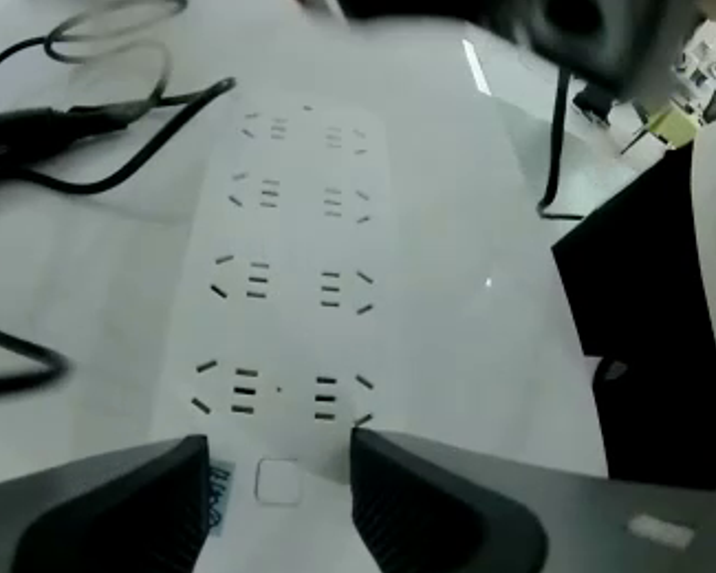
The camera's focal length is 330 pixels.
**Of the spot at pixel (47, 402) and the spot at pixel (93, 203), which lies nearer to the camera?**
The spot at pixel (47, 402).

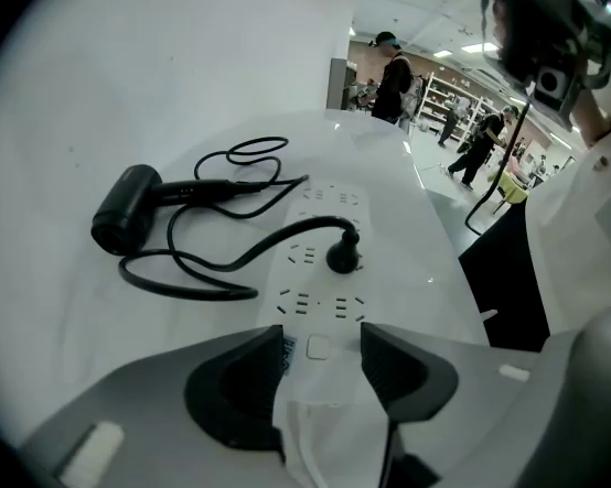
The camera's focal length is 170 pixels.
**Of the spot at pixel (237, 324) and the spot at pixel (189, 140), which lies nearer to the camera?**
The spot at pixel (237, 324).

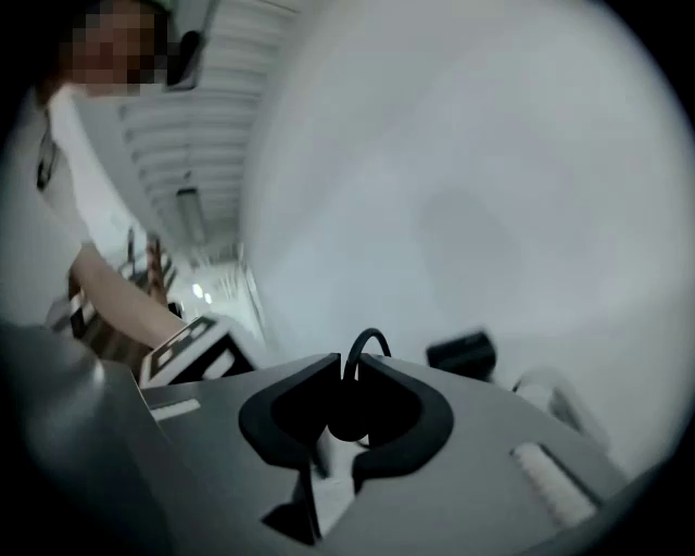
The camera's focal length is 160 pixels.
**Of the spot at pixel (356, 143) and the spot at pixel (344, 302), which lies nearer to the camera?**
The spot at pixel (356, 143).

